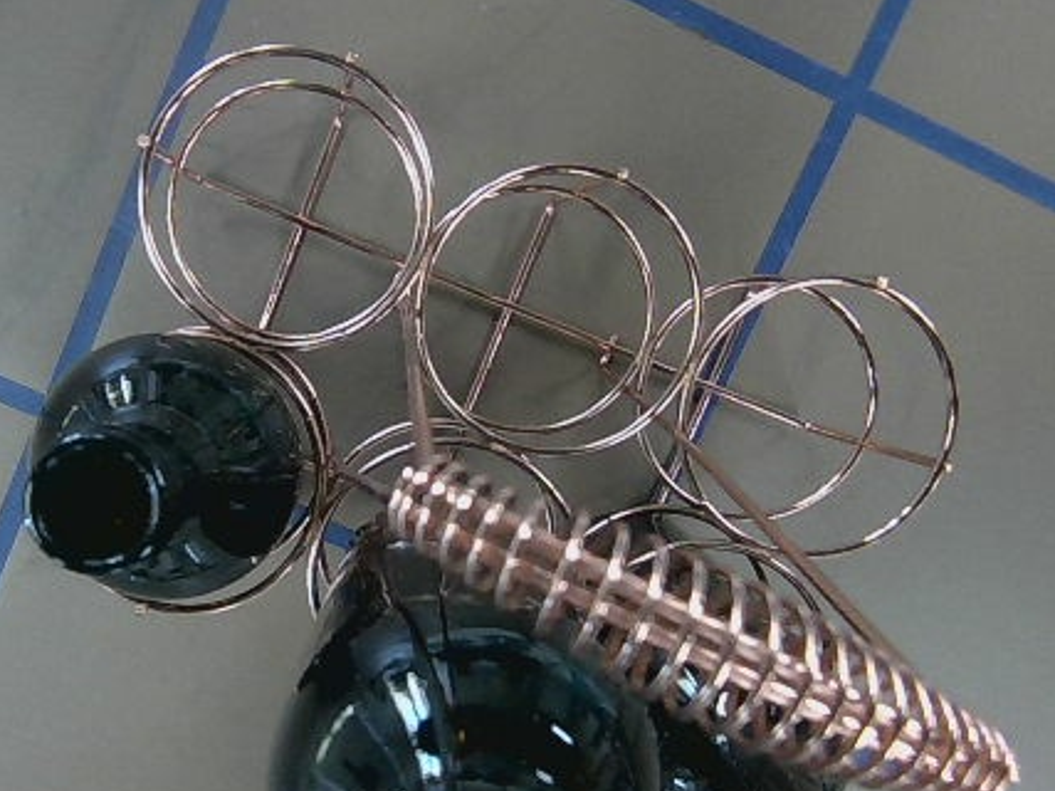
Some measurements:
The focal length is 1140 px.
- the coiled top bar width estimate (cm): 2
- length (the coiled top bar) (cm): 10
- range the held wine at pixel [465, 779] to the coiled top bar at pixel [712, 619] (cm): 4
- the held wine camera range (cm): 17
